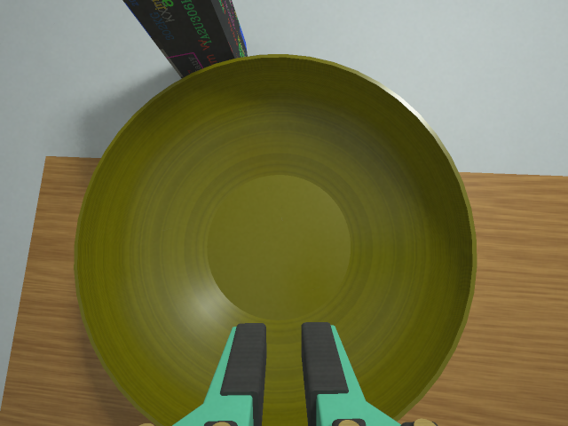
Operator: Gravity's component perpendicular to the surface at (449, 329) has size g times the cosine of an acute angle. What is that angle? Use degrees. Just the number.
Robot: 81
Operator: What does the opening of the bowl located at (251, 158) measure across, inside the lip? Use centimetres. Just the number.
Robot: 22.5
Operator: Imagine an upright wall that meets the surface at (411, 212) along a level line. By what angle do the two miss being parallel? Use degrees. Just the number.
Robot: 41
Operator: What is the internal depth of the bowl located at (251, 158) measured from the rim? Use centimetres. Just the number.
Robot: 6.7
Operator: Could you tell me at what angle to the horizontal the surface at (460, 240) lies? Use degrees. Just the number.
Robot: 75
